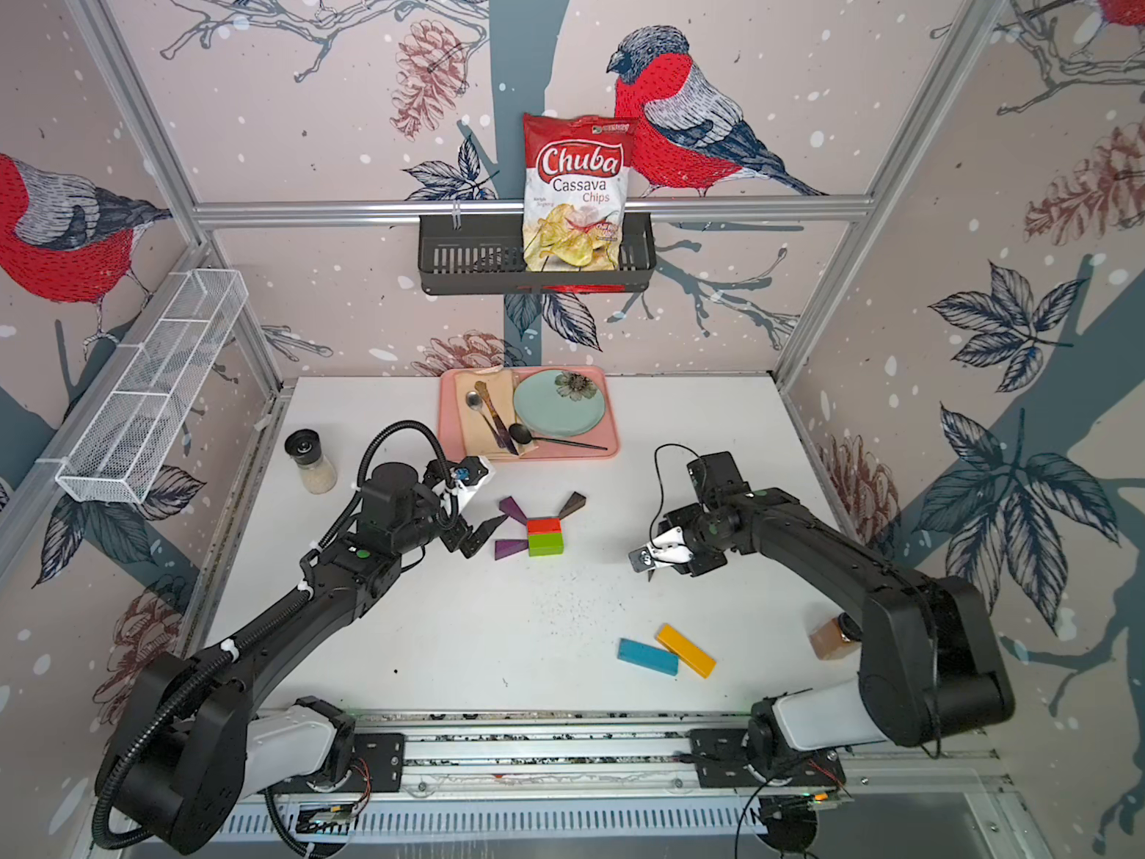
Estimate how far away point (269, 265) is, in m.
1.046
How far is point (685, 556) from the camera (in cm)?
79.4
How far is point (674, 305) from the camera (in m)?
1.135
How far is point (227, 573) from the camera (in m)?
0.951
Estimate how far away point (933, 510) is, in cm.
85.3
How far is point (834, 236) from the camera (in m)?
1.004
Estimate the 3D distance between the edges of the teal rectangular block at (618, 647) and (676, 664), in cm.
9.3
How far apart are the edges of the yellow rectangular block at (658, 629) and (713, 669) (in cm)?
9.6
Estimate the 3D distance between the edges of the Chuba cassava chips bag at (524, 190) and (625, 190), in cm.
16.3
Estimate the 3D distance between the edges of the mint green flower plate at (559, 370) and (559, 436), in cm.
17.3
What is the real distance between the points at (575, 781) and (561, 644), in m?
0.183
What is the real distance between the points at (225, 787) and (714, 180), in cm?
105.8
